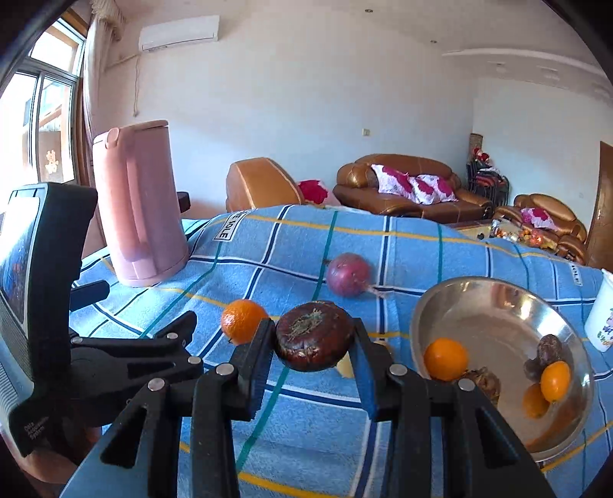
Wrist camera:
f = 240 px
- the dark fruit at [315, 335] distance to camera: 10 centimeters
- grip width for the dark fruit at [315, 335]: 4 centimeters
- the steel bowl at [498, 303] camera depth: 22 centimeters
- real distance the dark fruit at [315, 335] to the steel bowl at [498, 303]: 27 centimeters
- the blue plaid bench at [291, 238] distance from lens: 33 centimeters
